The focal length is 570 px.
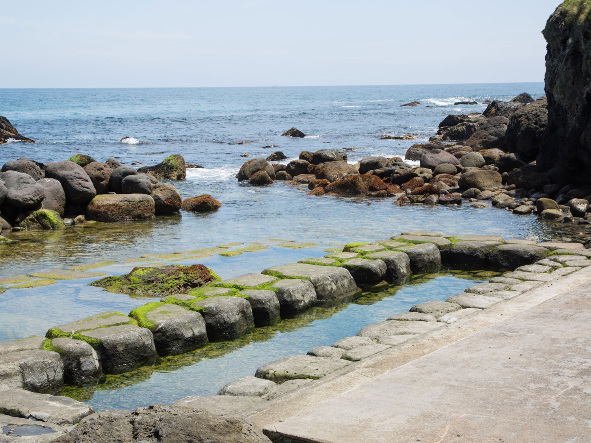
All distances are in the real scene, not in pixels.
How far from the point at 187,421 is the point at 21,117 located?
7152cm

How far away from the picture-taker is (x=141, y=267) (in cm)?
803

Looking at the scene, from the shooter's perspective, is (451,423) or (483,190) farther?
(483,190)

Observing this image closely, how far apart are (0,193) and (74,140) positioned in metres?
30.3

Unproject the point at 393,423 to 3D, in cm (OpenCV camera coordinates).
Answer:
(49, 101, 288)

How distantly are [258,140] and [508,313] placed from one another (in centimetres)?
3711

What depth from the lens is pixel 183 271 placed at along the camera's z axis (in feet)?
24.4

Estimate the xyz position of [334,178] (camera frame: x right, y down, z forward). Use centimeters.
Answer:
(149, -165, 2202)

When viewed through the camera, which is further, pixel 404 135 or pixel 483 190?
pixel 404 135

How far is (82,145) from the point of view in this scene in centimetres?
3799

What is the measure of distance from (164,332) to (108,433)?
2881 mm

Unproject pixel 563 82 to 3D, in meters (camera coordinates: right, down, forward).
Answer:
(7.84, -4.08, 17.14)

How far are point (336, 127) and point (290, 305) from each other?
1899 inches

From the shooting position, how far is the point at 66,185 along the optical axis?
48.5 ft

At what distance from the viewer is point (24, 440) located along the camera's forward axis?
274 cm

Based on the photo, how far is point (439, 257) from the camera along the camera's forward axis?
8.54 metres

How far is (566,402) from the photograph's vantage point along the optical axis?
3082 millimetres

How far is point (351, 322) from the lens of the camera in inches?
249

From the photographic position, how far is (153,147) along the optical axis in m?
37.4

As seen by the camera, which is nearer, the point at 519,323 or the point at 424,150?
the point at 519,323

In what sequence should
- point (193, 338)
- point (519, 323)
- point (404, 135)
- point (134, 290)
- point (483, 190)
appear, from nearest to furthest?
1. point (519, 323)
2. point (193, 338)
3. point (134, 290)
4. point (483, 190)
5. point (404, 135)

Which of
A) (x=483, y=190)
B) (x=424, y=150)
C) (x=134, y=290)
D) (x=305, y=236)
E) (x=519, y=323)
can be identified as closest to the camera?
(x=519, y=323)

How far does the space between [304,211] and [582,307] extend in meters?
11.4
